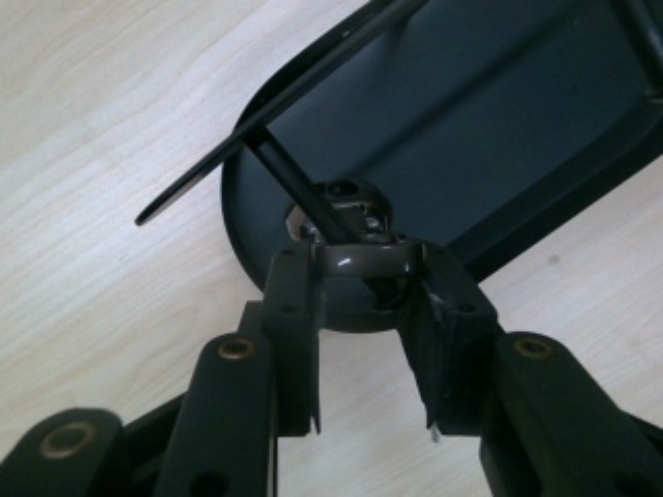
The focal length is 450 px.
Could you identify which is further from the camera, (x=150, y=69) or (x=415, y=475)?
(x=415, y=475)

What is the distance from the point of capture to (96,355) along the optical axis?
26.5 cm

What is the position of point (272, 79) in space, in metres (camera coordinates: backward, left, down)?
(-0.235, 0.031, -0.089)

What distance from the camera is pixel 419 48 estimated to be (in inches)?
9.72

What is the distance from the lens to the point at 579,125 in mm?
265

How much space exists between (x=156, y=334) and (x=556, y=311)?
249 mm

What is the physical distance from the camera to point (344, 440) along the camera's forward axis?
0.962 feet

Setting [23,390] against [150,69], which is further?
[23,390]

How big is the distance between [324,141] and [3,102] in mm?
173

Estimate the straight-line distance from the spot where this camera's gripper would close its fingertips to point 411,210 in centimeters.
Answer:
16.1

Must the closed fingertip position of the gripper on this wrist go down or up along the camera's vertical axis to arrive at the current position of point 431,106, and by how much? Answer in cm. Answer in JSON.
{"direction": "up", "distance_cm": 8.7}

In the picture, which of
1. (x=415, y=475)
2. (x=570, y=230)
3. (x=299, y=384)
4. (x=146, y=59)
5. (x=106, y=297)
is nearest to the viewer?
(x=299, y=384)

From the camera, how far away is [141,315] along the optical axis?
26.3cm

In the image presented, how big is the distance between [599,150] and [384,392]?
7.72 inches

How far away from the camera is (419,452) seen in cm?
30.0

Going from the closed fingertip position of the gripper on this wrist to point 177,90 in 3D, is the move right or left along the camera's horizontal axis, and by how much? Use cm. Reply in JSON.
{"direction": "left", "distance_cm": 9.0}

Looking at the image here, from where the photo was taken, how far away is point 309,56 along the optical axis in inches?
9.27

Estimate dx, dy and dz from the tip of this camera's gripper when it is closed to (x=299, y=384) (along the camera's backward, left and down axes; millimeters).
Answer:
(39, 11, 15)

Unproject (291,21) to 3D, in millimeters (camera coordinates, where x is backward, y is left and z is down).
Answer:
(-239, 22, -121)

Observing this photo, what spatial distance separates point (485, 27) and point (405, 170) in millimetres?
88

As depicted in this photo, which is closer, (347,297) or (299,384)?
(299,384)

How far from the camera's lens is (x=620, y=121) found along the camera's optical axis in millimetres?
267

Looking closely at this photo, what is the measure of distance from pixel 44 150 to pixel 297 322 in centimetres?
23.3

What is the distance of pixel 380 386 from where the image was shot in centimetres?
28.8

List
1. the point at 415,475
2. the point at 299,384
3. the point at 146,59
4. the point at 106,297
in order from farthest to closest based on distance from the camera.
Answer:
the point at 415,475, the point at 106,297, the point at 146,59, the point at 299,384

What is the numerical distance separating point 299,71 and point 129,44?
0.091m

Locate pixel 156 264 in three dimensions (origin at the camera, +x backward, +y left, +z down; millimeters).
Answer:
(-257, 102, 9)
